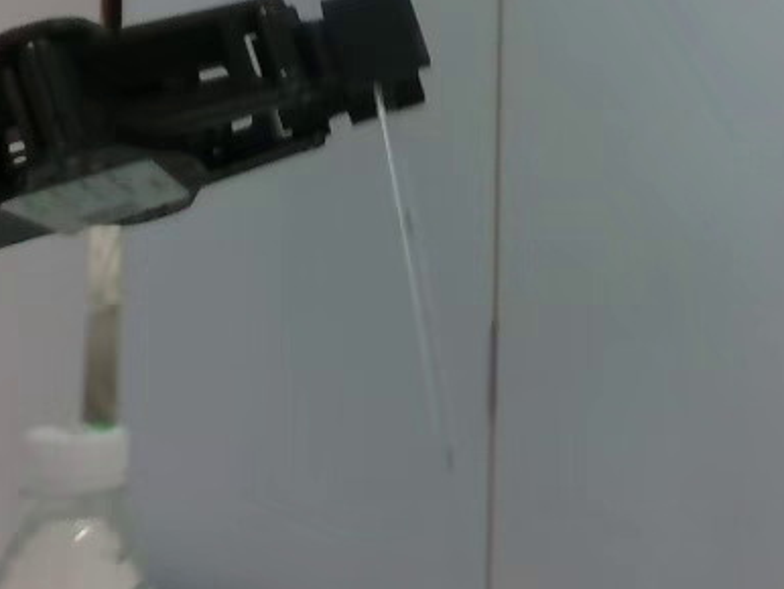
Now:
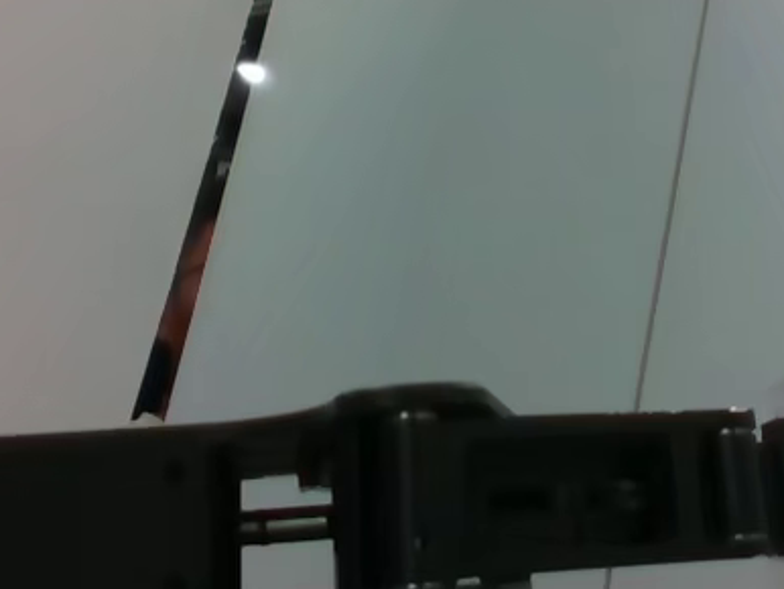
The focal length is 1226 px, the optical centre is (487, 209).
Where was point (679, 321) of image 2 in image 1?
[522, 13]
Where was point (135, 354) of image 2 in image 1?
hidden
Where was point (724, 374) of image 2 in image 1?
[563, 51]
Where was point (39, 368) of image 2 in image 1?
out of view
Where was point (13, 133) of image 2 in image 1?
out of view
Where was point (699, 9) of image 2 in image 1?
out of view
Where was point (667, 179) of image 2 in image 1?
out of view
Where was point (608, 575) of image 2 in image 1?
[497, 236]
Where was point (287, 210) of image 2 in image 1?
out of view
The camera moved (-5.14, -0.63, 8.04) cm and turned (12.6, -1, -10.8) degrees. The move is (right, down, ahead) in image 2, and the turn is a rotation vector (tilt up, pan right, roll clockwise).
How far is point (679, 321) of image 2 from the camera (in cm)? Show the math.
Match in image 1: (522, 13)
Lens distortion: small
Without the rotation = (522, 13) rotated by (-12.6, 1, 10.8) degrees = (553, 295)
Disparity in x = 553 - 679 = -126 px
Pixels from centre = 553 - 487 = 66 px
Depth = (focal length * move right - pixels from centre * move ahead) / disparity = (1226 * (-5.14) - 66 * 8.04) / (-126) = (-6301.64 - 530.64) / (-126) = -6832.28 / (-126) = 54.2 cm
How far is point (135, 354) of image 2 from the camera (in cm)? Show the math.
Match in image 1: hidden, so can't triangulate
Depth: about 83.0 cm
